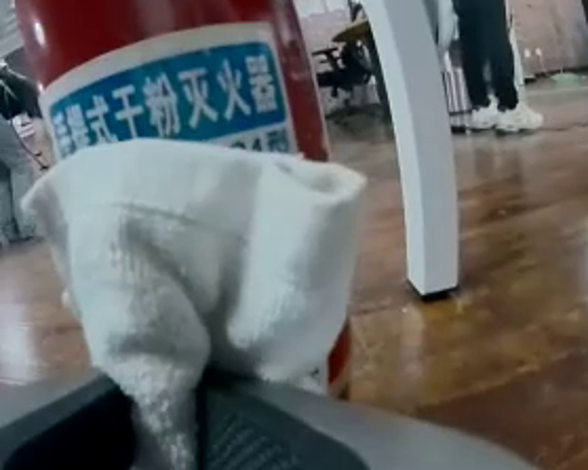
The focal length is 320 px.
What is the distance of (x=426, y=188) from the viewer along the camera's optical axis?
0.40 meters

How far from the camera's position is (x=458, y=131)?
1.63 meters

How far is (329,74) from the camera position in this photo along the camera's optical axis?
10.159ft

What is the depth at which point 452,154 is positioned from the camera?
15.29 inches

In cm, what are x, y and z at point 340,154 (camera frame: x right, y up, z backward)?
(25.2, 41.1, -170.9)

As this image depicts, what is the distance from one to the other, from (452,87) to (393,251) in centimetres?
220.8

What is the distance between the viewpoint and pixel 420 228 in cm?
42.0

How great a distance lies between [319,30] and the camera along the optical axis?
3.85 m

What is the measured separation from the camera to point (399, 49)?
0.33m

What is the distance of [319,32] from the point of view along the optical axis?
386.0cm

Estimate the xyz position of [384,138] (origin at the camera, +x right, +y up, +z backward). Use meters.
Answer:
(0.553, 0.555, -1.926)

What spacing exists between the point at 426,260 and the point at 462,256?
0.596 feet

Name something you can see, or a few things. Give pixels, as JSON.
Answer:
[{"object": "red fire extinguisher", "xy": [171, 7]}, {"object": "white cloth", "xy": [203, 247]}]

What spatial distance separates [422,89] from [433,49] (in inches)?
1.86
